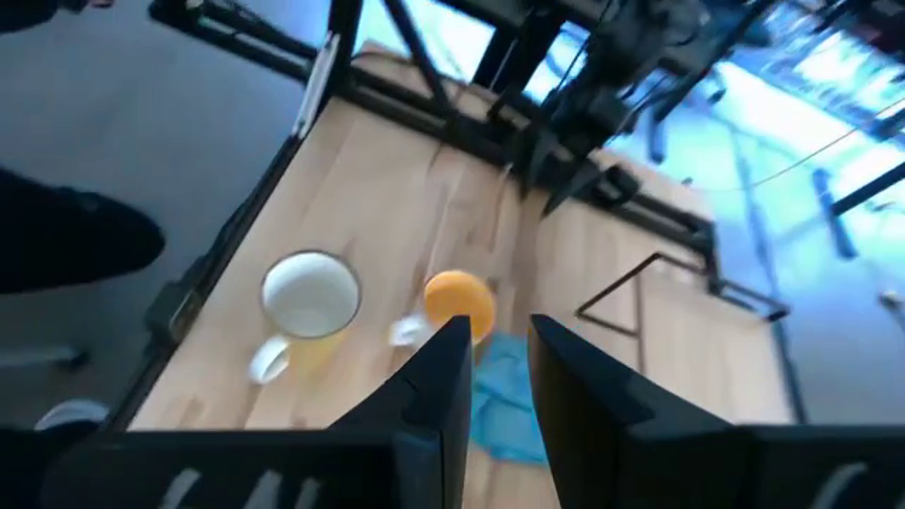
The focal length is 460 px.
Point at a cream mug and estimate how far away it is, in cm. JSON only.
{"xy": [308, 287], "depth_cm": 45.5}
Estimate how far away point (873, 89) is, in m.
3.45
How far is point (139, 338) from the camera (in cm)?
122.2
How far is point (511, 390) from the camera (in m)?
0.56
